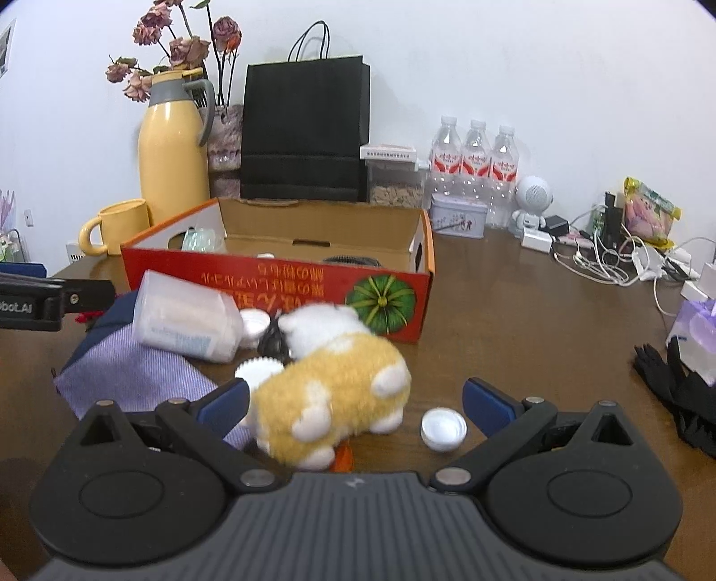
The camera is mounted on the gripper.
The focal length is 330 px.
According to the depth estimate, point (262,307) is 30.2 cm from the camera.
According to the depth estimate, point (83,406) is 15.8 cm from the camera.
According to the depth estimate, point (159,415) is 7.5 cm from the camera.
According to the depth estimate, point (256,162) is 62.8 cm from the camera.
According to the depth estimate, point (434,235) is 58.6 cm from the camera.
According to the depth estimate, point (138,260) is 30.0 cm from the camera.
